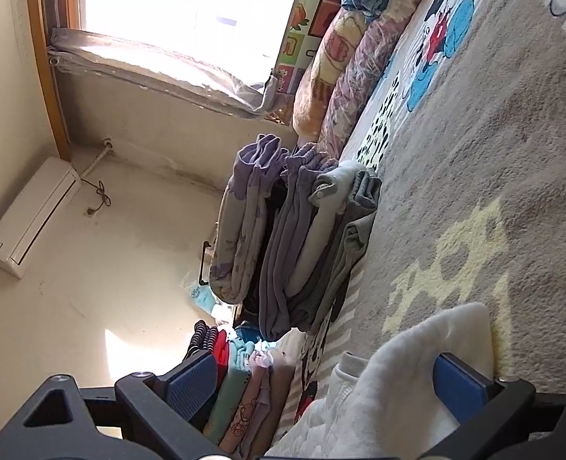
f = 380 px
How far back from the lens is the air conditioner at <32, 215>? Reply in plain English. The depth is 2059 mm.
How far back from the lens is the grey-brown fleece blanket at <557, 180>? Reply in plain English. The depth is 124 mm.
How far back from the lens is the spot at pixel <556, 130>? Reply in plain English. The depth is 135 mm.
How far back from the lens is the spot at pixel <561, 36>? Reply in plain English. The depth is 140 mm.
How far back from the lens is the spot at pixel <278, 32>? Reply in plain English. The depth is 1597 mm.
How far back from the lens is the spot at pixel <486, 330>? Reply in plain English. The depth is 126 mm.
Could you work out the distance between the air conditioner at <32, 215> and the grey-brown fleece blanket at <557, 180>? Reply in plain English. About 2612 mm apart.
